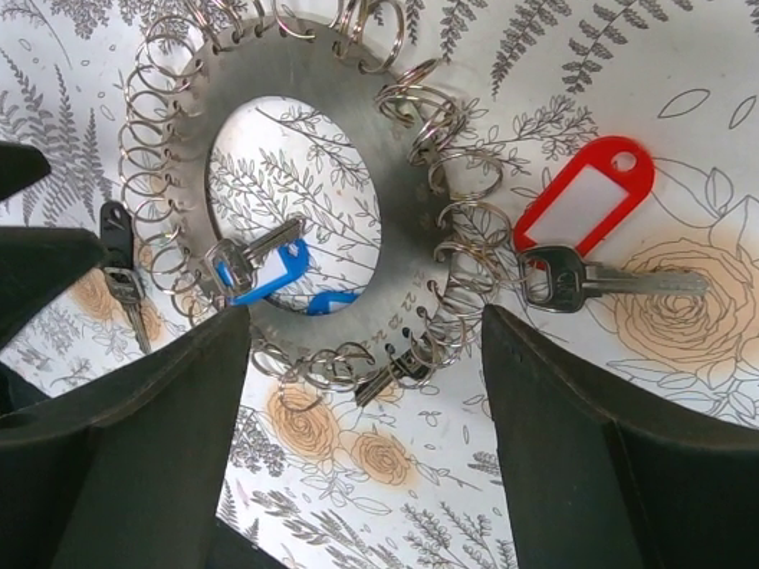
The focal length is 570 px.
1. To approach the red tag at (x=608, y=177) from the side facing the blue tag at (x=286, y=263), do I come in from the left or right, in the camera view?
left
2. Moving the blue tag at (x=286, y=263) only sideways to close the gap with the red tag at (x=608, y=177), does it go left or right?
right
